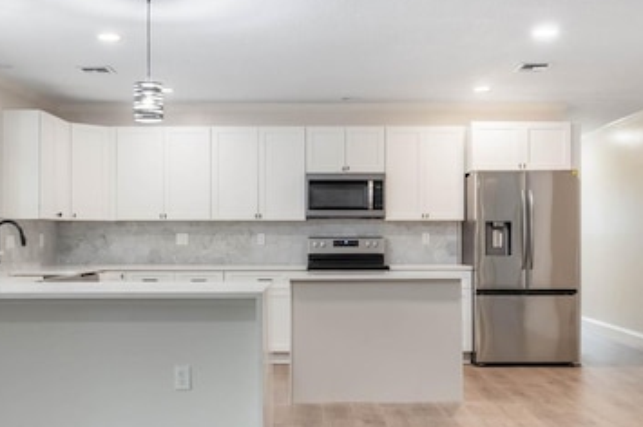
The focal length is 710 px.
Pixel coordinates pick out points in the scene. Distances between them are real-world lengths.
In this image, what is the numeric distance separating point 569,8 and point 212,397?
9.29 feet

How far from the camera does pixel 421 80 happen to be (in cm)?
576

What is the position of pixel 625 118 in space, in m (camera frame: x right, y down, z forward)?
(3.22, -1.00, 7.64)

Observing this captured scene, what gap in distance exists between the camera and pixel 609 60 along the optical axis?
5.11m

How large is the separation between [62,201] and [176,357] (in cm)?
300

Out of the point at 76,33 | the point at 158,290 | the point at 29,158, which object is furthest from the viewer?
the point at 29,158

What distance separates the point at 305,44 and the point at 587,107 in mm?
3503

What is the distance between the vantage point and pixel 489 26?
430cm

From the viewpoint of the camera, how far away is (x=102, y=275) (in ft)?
20.4

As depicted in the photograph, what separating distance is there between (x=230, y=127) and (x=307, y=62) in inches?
67.7

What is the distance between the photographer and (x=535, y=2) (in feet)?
12.7

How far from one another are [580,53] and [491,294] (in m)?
2.36

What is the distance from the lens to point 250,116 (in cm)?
693

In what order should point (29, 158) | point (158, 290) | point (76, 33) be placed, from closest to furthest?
point (158, 290) < point (76, 33) < point (29, 158)

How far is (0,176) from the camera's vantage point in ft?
18.4

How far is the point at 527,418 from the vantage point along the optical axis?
444 centimetres

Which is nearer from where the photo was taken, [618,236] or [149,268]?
[149,268]

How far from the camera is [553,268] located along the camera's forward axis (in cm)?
641

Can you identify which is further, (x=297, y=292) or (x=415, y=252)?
(x=415, y=252)

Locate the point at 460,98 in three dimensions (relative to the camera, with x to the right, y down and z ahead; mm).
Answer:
(1263, -1039, 6523)

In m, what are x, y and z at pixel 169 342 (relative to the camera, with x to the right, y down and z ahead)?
(-0.77, 0.66, 3.57)

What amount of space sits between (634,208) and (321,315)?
4334 mm
